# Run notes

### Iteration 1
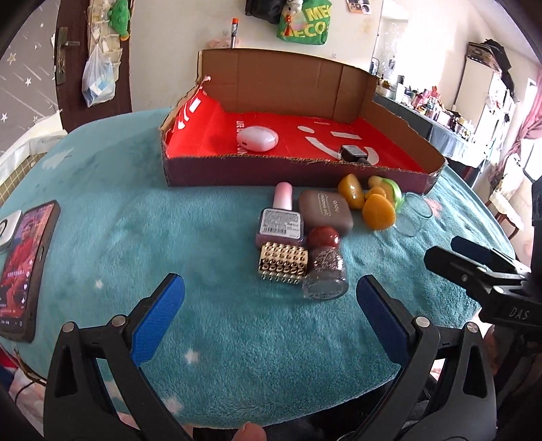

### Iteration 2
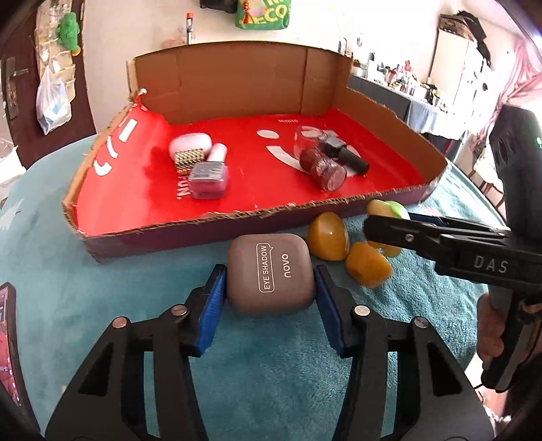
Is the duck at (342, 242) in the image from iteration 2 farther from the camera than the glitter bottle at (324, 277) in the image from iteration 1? yes
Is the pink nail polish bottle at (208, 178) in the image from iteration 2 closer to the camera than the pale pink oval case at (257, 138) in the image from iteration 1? yes
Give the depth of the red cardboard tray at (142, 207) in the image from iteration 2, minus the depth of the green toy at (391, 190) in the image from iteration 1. -0.031 metres
